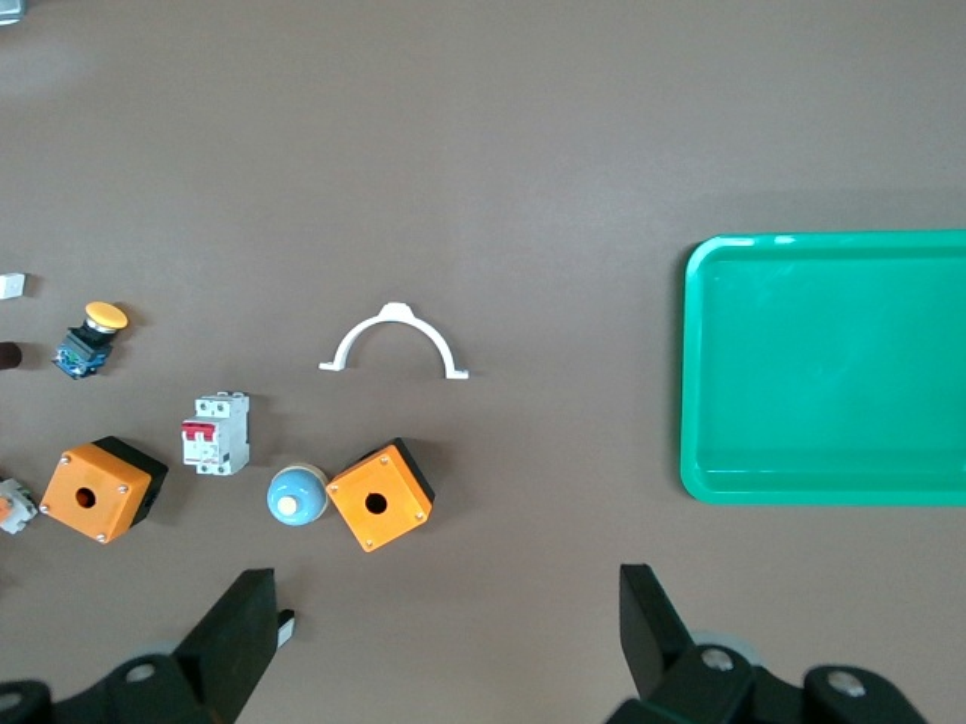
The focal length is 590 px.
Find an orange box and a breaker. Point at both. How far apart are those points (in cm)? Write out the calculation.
Orange box: at (384, 496), depth ≈ 56.5 cm
Breaker: at (216, 433), depth ≈ 56.1 cm
Difference across the image ≈ 17.3 cm
Depth difference = 56.5 - 56.1 = 0.4 cm
Total distance = √(difference across the image² + depth difference²) = √(17.3² + 0.4²) = 17.3 cm
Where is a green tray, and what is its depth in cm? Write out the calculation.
Position in the image: (823, 385)
Edge pixels: (823, 234), (823, 503)
Apparent span = 503 - 234 = 269 px
Actual span ≈ 26.0 cm
Depth = focal length × actual span / apparent span = 590 × 26.0 / 269 = 57.0 cm
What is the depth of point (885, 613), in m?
0.610
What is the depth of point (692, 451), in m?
0.578
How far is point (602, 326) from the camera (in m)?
0.588
